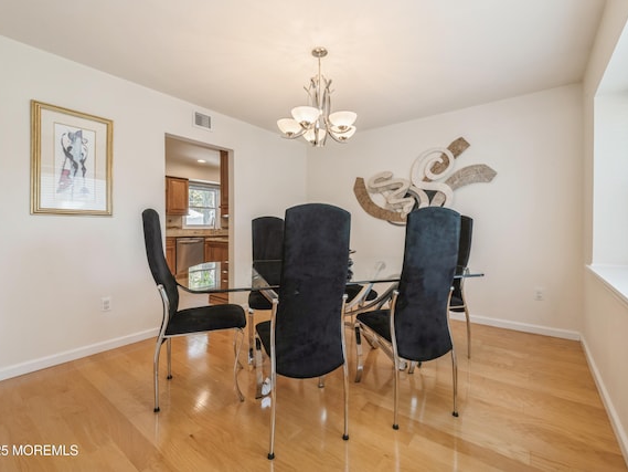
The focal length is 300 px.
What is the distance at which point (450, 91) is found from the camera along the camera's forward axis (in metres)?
2.83

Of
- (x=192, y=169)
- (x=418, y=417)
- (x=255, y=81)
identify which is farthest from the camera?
(x=192, y=169)

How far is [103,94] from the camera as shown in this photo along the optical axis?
8.49ft

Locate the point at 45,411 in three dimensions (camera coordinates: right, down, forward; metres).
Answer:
(-1.54, 1.01, 1.73)

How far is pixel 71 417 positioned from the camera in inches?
66.2

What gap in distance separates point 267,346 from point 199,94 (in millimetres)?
2621

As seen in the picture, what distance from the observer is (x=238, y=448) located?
56.4 inches

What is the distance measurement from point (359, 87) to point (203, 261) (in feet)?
16.6

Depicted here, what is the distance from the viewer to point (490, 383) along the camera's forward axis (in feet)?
6.50

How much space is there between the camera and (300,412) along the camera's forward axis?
1.71 metres

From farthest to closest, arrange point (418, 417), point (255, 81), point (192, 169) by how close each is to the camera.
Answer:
point (192, 169) > point (255, 81) > point (418, 417)

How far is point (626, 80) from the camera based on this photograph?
185 cm

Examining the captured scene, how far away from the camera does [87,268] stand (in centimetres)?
252

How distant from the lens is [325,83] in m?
2.70

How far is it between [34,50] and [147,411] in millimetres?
2687

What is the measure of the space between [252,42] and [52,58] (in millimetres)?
1588

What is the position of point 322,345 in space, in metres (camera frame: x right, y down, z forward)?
(0.05, 0.55, 1.48)

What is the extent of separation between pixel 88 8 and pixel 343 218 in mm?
2040

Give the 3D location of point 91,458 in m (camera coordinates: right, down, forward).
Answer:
(-1.02, 1.02, 1.38)

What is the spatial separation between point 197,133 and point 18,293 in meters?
2.06

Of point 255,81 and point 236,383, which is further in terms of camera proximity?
point 255,81

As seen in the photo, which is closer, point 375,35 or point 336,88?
point 375,35
